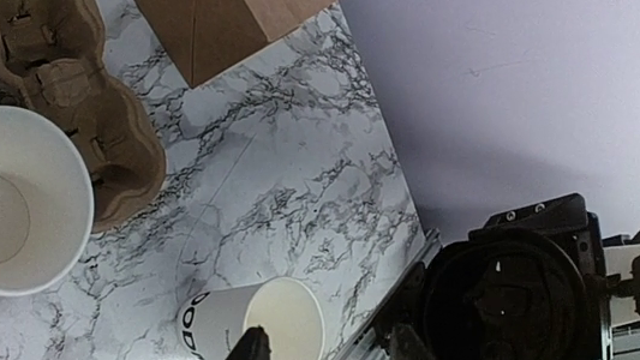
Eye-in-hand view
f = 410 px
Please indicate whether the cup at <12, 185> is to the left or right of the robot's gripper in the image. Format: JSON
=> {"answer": "left"}
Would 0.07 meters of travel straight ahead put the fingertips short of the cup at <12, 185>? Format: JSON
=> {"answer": true}
